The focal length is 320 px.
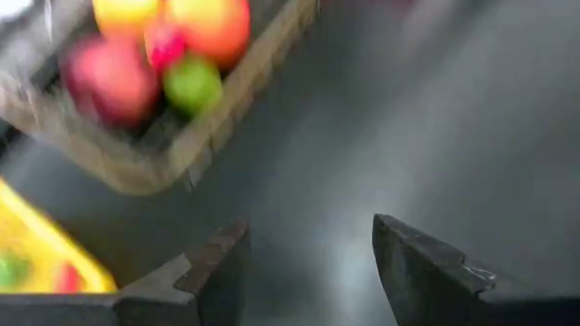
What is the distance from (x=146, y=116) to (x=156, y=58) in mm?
50

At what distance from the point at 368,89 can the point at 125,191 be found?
24.6 cm

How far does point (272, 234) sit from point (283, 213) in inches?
0.82

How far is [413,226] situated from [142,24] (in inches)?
11.24

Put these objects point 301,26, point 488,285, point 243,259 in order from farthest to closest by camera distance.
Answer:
1. point 301,26
2. point 243,259
3. point 488,285

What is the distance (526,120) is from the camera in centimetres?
31.3

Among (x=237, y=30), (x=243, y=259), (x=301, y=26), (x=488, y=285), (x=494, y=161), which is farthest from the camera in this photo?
(x=301, y=26)

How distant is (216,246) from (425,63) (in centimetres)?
31.9

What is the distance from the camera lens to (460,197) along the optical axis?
28.7 centimetres

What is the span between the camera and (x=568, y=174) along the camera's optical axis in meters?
0.298

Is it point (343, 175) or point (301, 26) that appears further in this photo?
point (301, 26)

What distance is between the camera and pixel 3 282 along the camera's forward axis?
227 mm

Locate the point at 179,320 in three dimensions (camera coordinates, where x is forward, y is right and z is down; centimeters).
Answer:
(5.0, -1.8, 2.5)

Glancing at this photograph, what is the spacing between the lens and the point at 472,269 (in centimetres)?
6.7

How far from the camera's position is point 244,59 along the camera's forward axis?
320 mm

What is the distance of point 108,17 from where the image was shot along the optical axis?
0.853 feet

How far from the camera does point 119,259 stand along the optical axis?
0.848ft

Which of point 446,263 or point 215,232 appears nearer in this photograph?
point 446,263

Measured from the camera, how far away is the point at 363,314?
25.4 centimetres

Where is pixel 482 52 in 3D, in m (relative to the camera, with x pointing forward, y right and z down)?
(0.335, 0.199, -0.114)

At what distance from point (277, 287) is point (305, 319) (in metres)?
0.034

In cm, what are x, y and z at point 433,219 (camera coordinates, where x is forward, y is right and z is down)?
(28.0, 12.6, 4.9)

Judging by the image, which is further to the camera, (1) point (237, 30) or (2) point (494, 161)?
(2) point (494, 161)
